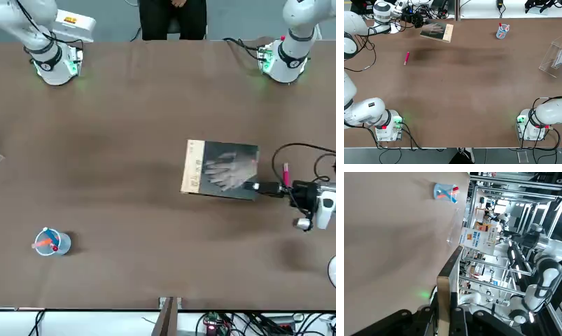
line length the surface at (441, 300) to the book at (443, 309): 0.9 centimetres
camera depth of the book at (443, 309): 12.7 centimetres
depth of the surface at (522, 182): 120.4 centimetres
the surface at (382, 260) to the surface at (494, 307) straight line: 83.8 centimetres
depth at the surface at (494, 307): 97.0 centimetres
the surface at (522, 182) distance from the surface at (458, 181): 61.6 centimetres
